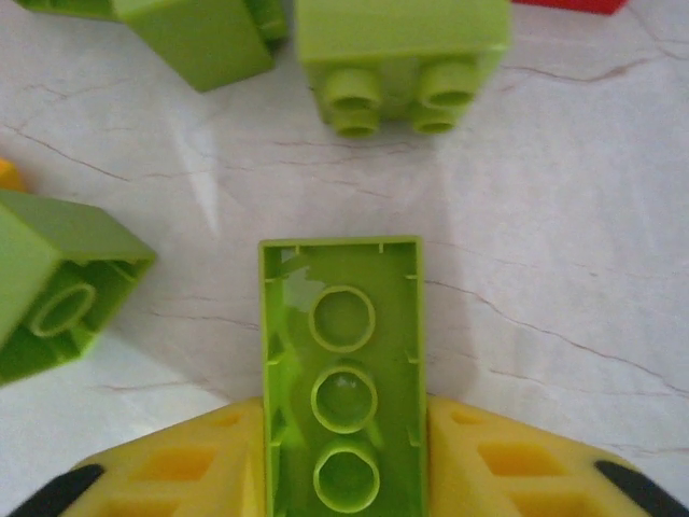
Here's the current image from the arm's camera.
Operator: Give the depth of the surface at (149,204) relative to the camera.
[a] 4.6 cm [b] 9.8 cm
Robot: b
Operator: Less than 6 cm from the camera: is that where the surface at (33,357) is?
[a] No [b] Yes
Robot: a
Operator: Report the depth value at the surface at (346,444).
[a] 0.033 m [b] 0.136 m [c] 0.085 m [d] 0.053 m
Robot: c
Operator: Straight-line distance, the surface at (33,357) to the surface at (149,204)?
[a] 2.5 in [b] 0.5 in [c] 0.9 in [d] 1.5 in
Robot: d
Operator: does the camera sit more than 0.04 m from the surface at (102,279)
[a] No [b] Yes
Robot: b
